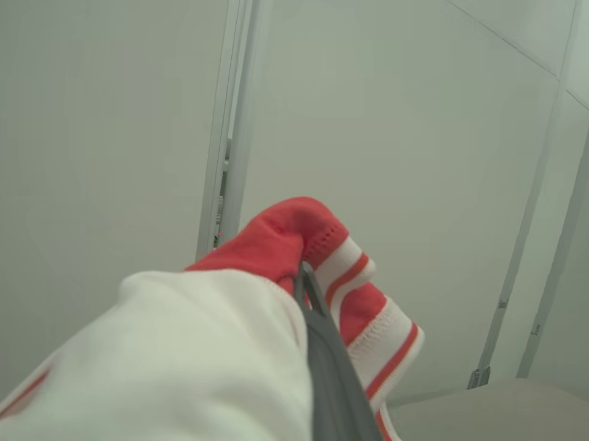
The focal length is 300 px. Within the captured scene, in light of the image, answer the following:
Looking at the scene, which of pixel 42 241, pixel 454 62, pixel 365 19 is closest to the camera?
pixel 42 241

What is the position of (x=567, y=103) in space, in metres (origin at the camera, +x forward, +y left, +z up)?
(0.960, -0.841, 0.360)

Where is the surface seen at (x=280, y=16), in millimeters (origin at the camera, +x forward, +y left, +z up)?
(581, 28, 376)

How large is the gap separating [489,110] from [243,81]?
691mm

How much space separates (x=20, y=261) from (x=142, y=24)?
0.419m

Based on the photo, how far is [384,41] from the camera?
69.5cm

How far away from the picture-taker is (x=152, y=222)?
0.527 meters

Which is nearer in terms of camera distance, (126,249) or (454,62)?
(126,249)

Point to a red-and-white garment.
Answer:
[281,235]

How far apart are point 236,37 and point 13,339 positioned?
63.4cm

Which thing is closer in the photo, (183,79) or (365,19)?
(183,79)

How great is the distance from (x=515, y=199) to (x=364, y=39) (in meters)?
0.689

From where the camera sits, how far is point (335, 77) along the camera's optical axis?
25.72 inches

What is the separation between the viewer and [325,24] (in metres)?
0.626

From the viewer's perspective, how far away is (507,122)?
903 millimetres

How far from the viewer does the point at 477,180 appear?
89.3cm

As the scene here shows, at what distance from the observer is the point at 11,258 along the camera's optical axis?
17.03 inches

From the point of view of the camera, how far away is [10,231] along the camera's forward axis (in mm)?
430
